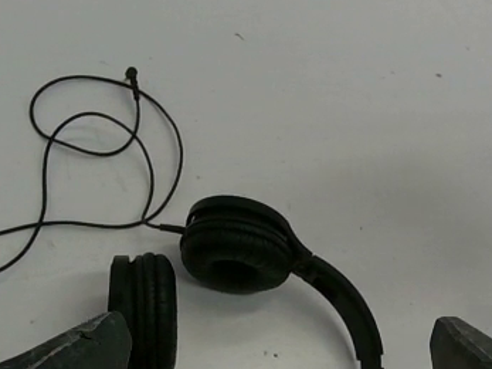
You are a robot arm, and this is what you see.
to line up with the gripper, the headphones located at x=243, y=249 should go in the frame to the right.
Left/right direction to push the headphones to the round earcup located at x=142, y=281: left.
